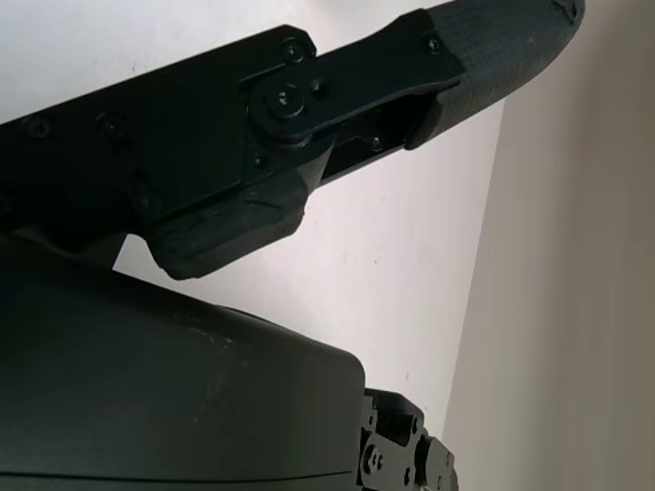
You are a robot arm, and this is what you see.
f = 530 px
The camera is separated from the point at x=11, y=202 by 68 mm.
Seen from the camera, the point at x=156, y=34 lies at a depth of 176 mm.
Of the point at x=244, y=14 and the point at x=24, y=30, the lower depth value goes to the point at x=24, y=30.
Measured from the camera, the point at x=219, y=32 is 205 mm away.
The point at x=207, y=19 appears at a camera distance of 198 mm.
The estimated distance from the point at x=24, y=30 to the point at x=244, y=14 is 101 mm.
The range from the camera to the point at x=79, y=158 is 71 mm.
